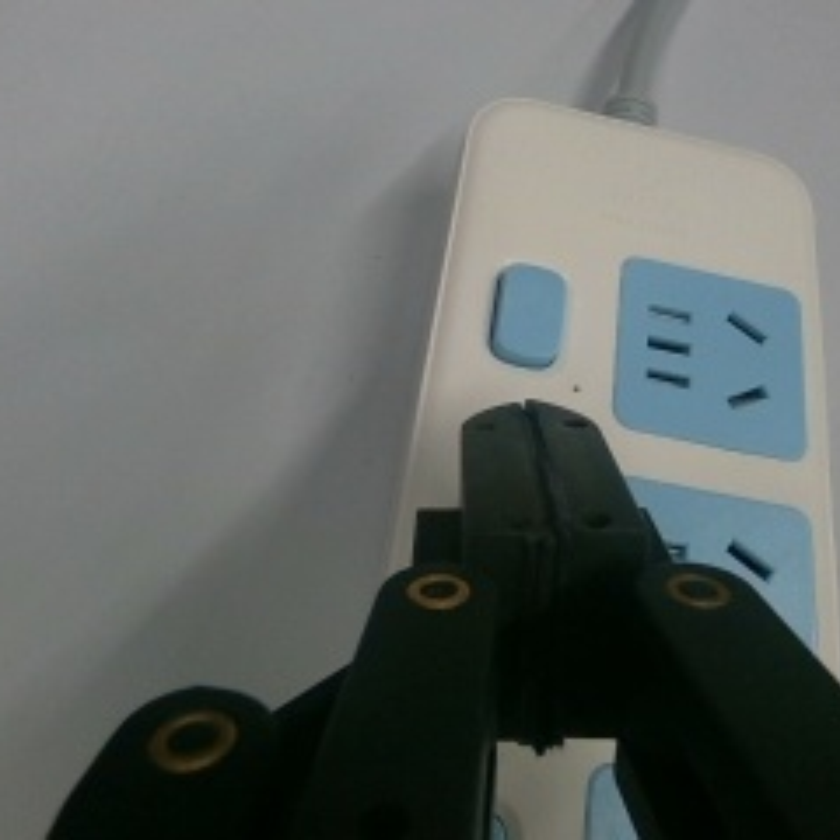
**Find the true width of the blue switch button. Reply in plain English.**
About 1.1 centimeters across.

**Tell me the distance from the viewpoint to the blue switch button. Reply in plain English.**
It's about 12.7 centimeters away.

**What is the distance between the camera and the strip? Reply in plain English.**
14.0 centimeters, roughly.

